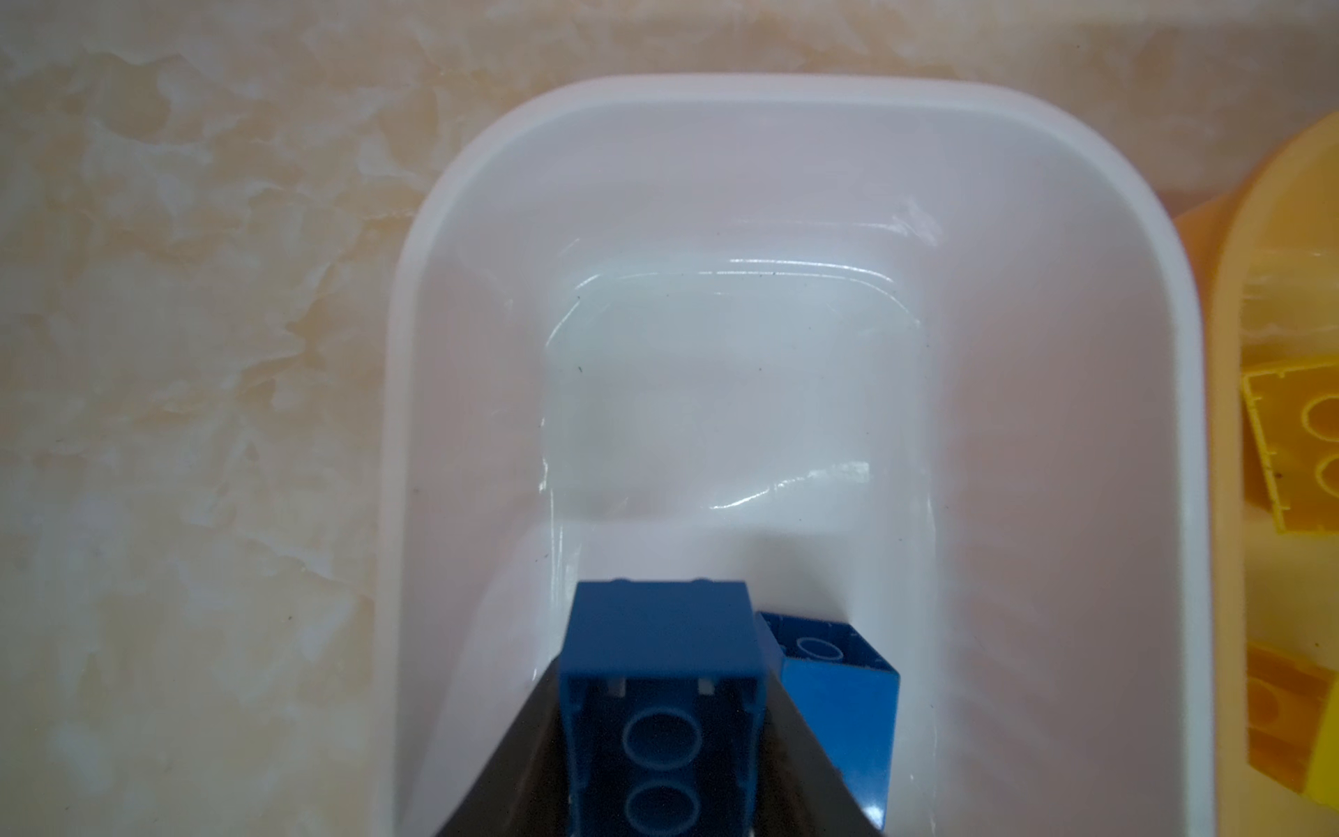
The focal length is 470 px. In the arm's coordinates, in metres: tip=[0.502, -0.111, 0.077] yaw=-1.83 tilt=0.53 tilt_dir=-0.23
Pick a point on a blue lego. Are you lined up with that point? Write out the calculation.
Blue lego: at (662, 637)
Going straight down, the gripper lands at: (656, 680)
Gap right in the picture ≈ 0.002 m
Gap up in the picture ≈ 0.013 m
Picture right, in the arm's axes = (cos(yaw), sin(yaw)) = (cos(-1.83), sin(-1.83)) = (-0.256, -0.967)
Picture up, in the arm's axes = (-sin(yaw), cos(yaw)) = (0.967, -0.256)
Move = gap right · picture right + gap up · picture up = 0.002 · (-0.256, -0.967) + 0.013 · (0.967, -0.256) = (0.012, -0.005) m
Goal = tip + move = (0.502, -0.111) + (0.012, -0.005) = (0.514, -0.116) m
Distance to move = √(0.012² + (-0.005)²) = 0.013 m
Lined up (within 0.02 m)? 0.013 < 0.02, so yes
